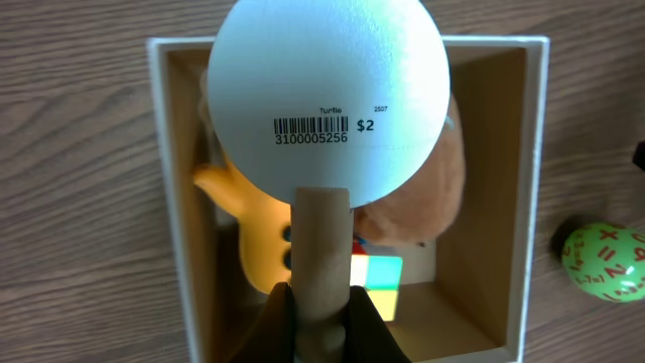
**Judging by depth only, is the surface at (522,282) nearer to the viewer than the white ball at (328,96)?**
No.

